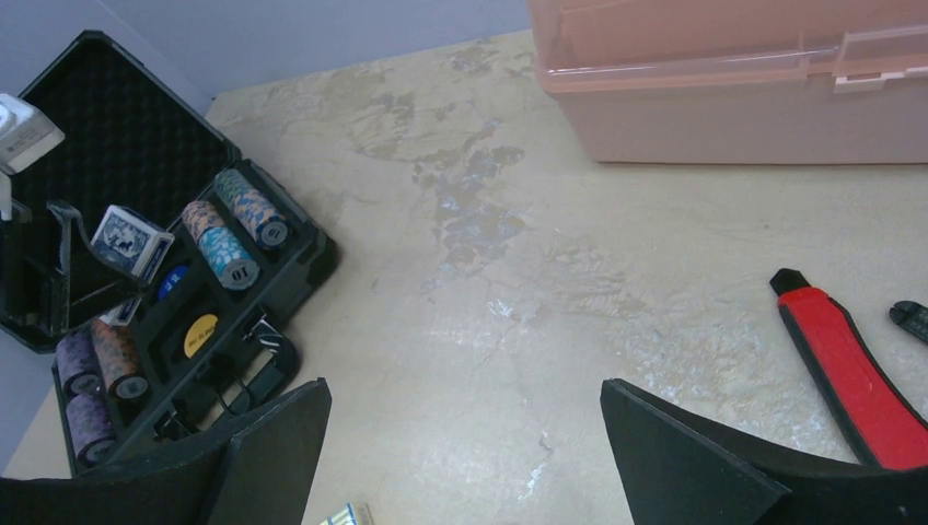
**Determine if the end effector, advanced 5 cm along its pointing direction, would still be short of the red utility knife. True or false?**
true

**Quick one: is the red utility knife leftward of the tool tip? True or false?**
false

